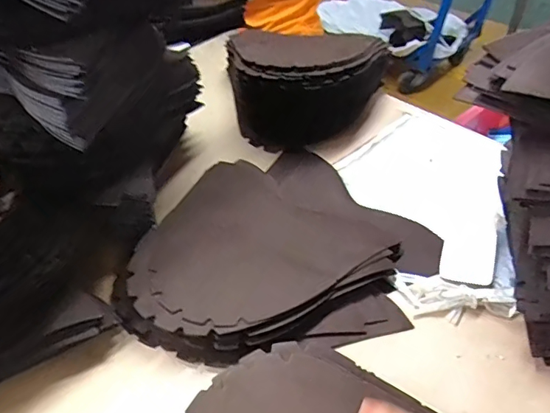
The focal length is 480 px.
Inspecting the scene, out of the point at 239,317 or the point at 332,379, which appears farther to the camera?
the point at 239,317

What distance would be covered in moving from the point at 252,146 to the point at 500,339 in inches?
16.03

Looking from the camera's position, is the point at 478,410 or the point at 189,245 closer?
the point at 478,410

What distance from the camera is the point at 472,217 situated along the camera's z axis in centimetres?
66.9

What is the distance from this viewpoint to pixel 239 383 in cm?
38.4

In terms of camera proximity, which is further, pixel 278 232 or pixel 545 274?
pixel 278 232

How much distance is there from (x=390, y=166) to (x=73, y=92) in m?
0.46

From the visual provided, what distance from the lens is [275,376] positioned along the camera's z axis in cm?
38.7

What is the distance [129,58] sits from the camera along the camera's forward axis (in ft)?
1.69

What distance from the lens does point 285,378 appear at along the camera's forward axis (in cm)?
38.6

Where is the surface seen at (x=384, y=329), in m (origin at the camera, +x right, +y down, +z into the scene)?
(0.110, 0.123, 0.477)

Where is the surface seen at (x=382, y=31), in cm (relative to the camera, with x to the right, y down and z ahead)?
(51.6, -84.3, 229.1)

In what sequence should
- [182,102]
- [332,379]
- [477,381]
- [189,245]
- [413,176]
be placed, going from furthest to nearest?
1. [413,176]
2. [182,102]
3. [189,245]
4. [477,381]
5. [332,379]

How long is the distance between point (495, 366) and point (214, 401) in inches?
10.56

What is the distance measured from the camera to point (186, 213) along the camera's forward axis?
556mm

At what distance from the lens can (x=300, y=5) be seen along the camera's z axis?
110.5 cm

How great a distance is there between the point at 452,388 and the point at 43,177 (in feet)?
1.42

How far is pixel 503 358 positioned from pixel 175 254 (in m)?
0.34

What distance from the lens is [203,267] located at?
0.49m

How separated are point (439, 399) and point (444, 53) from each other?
225.2 centimetres

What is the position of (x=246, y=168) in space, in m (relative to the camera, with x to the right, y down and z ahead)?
(-0.037, -0.050, 0.625)

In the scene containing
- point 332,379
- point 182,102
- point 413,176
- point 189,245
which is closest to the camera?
point 332,379

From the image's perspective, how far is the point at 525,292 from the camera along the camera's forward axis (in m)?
0.43
